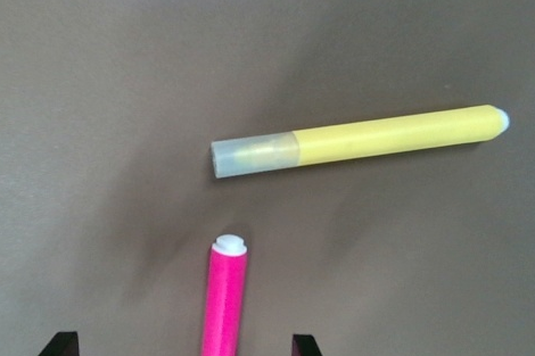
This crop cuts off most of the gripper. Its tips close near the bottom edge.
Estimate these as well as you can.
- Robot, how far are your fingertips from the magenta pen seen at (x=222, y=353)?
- ~44 mm.
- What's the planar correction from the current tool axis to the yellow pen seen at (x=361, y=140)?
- 73 mm right / 78 mm up.
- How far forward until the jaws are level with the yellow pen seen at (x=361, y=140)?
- ~35 mm.
